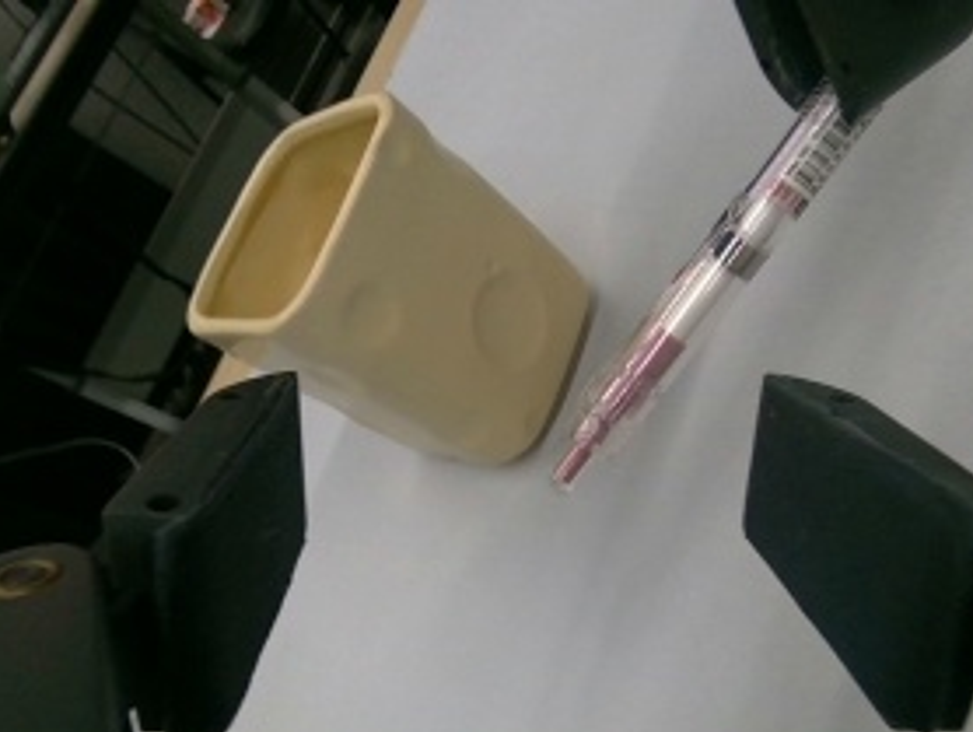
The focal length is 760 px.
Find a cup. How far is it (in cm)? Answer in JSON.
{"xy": [390, 281], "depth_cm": 21.8}
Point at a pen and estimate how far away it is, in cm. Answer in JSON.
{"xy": [733, 253], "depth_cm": 14.0}
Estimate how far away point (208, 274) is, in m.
0.261
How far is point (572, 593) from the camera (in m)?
0.245
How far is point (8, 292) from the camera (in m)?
1.508
